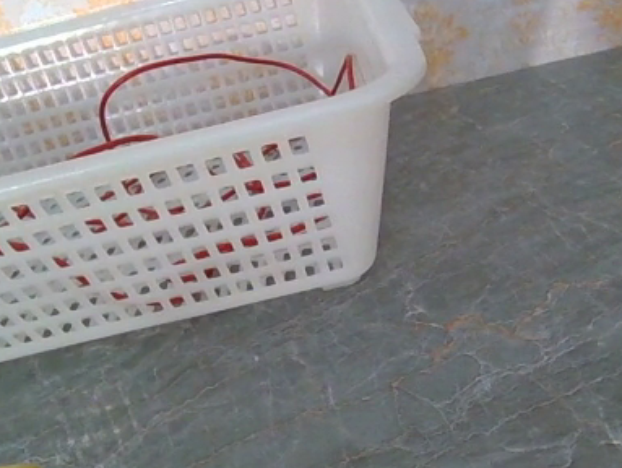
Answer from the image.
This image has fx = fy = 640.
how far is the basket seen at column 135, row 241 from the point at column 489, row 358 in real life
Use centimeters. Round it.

Approx. 15 cm

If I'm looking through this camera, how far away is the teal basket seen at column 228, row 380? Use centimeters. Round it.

I can't find the teal basket in this picture.

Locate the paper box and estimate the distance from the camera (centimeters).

I can't see the paper box here.

